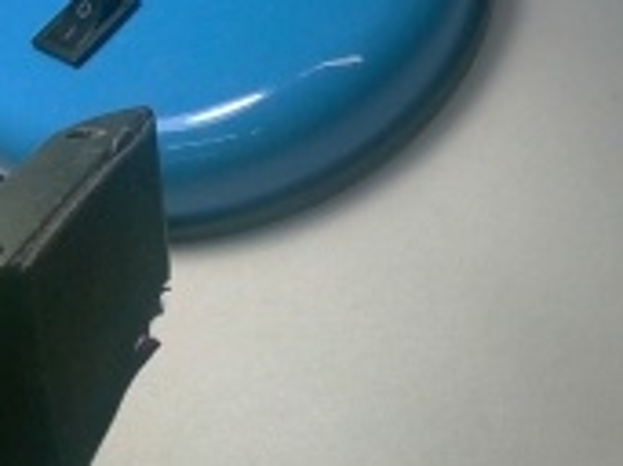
The difference in camera distance, pixel [457, 456] minus pixel [89, 209], is 5.7 cm.
As the crow flies, pixel [424, 282] to pixel [613, 100] is 5.7 cm.
The camera is separated from pixel [216, 172] by 16.0 cm.
Going straight from pixel [216, 172] to pixel [577, 194] covers 7.2 cm.
The camera's distance to pixel [577, 194] comes out to 15.4 cm.
Straight-line distance, pixel [457, 456] to pixel [89, 209]: 8.5 cm.
